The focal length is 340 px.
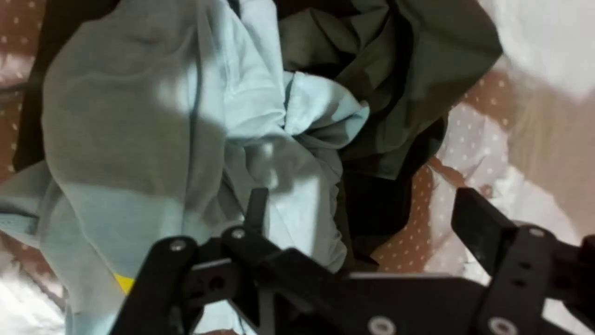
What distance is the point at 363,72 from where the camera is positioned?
0.241 meters

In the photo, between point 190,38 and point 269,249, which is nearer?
point 269,249

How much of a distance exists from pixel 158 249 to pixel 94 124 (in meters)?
0.124

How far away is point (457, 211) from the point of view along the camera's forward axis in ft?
0.523

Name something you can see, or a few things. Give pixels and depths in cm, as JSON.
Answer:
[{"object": "blue shirt", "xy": [126, 126], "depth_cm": 19.7}, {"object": "dark olive cloth", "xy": [433, 84], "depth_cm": 24.4}]

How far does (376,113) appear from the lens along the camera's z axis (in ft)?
0.875

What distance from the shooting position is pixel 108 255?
18.2 centimetres

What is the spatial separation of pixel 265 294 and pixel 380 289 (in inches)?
1.22

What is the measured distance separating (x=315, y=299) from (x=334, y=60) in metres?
0.197

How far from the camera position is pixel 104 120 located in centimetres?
19.5

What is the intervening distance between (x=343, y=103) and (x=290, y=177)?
0.213 feet

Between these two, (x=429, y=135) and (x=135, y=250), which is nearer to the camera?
(x=135, y=250)

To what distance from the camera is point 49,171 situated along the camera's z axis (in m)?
0.204

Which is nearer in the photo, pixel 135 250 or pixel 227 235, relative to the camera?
pixel 227 235

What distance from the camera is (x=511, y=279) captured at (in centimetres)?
8.6

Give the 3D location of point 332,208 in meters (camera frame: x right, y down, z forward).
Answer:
(0.027, 0.033, 0.278)

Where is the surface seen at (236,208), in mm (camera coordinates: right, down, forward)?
(-42, 27, 228)

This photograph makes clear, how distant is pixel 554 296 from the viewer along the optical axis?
0.374 ft
